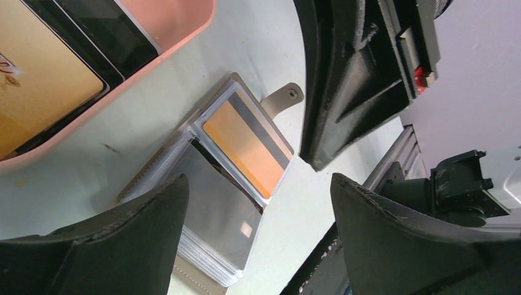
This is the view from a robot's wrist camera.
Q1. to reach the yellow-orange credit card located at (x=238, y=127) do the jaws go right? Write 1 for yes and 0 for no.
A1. 0

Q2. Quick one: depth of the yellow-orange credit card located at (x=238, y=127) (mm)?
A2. Maybe 218 mm.

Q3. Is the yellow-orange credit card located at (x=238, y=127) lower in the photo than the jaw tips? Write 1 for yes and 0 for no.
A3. 0.

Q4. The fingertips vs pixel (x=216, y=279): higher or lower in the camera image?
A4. In the camera image, the fingertips appear higher than pixel (x=216, y=279).

